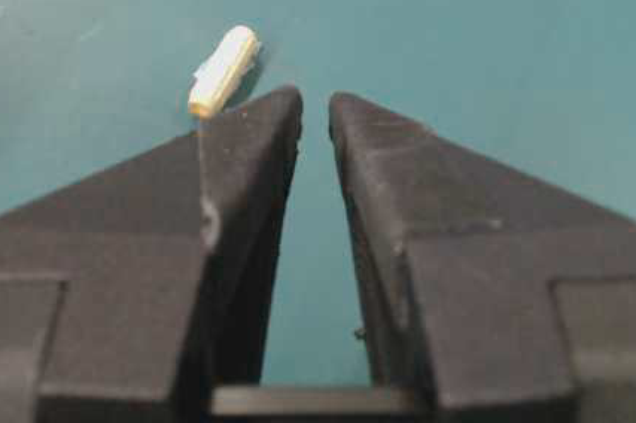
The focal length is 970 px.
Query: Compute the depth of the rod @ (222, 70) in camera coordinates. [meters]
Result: ~0.234 meters
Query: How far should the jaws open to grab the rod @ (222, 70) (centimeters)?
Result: ~1.3 centimeters
